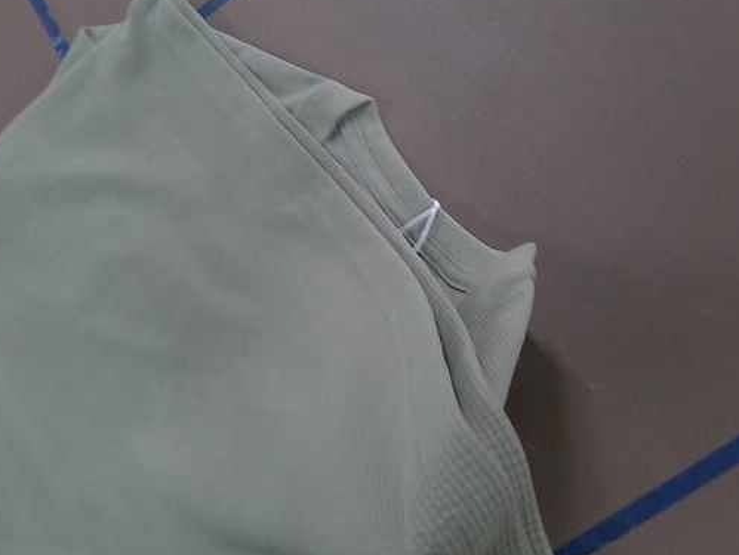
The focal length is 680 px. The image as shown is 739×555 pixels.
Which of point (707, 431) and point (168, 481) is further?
point (168, 481)

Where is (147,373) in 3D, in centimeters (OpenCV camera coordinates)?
(-12.6, 5.5, 39.4)

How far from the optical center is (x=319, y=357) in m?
0.359

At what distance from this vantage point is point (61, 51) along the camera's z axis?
0.485m

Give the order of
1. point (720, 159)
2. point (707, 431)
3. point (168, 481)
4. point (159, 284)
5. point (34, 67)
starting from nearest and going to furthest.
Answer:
point (707, 431) → point (720, 159) → point (168, 481) → point (159, 284) → point (34, 67)

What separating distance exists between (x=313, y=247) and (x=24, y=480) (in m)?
0.222

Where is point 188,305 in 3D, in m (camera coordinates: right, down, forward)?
(-0.103, 0.016, 0.392)

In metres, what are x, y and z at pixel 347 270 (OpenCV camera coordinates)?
(-0.012, -0.004, 0.369)

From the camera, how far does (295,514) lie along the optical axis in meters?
0.339

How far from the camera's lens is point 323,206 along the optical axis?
0.384 m

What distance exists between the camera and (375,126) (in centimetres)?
40.2

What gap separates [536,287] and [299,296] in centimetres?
12.7

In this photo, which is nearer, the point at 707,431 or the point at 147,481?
the point at 707,431

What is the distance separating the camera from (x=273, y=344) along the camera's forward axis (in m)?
0.373

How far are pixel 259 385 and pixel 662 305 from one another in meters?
0.211

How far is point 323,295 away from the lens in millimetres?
370

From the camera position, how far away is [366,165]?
39.6 cm

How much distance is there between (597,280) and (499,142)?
9.3 cm

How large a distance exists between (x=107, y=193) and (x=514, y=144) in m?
0.250

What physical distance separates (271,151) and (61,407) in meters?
0.196

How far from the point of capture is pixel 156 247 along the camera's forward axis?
40.6 cm

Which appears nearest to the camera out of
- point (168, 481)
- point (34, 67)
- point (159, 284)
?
point (168, 481)

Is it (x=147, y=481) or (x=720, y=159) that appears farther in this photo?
(x=147, y=481)
